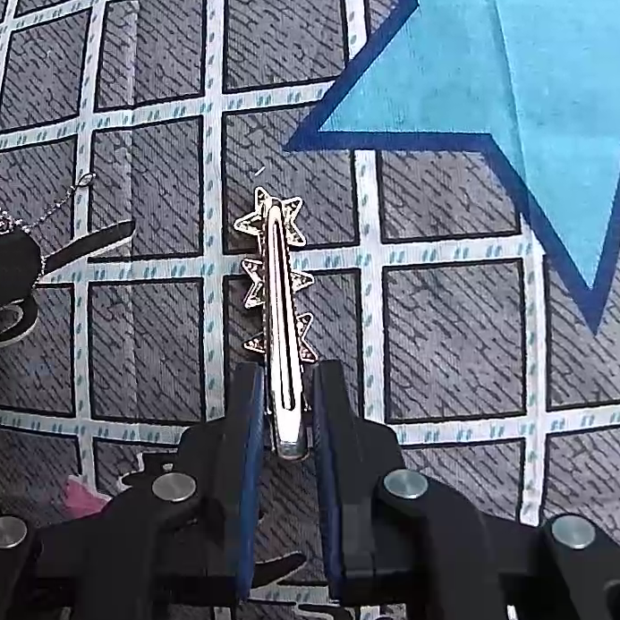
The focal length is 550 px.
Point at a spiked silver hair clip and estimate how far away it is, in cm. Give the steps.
Position in the image: (285, 348)
Edges: (267, 191), (293, 459)
Size in the image = sqrt((293 - 267)^2 + (459 - 191)^2) = 269 px
True size: about 6.5 cm
Depth = focal length * true size / size in the image = 550 * 6.5 / 269 = 13.3 cm
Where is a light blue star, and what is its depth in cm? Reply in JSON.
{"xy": [523, 49], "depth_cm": 12.8}
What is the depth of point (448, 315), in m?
0.125
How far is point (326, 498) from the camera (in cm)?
8.1
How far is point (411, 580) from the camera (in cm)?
6.5
